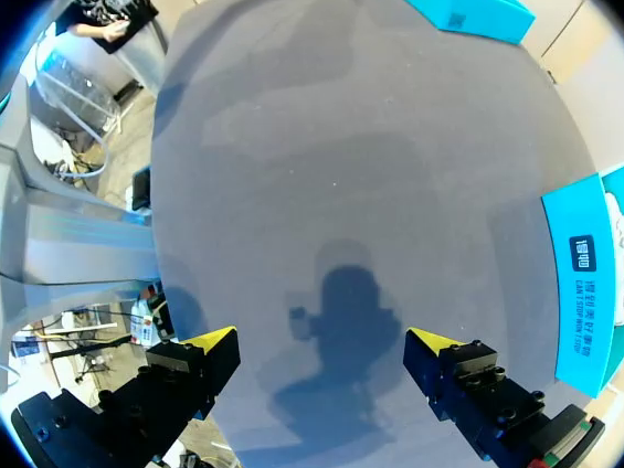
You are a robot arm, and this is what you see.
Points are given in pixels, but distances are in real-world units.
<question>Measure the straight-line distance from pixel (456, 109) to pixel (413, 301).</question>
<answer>approximately 304 millimetres</answer>
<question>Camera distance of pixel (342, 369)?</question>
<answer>approximately 265 millimetres</answer>
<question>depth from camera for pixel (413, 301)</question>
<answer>approximately 263 millimetres</answer>
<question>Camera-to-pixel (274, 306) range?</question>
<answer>approximately 288 millimetres</answer>
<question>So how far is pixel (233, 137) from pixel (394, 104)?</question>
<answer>approximately 249 millimetres</answer>
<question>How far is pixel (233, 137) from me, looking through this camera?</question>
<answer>approximately 325 millimetres</answer>
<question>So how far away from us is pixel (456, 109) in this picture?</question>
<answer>approximately 279 millimetres</answer>
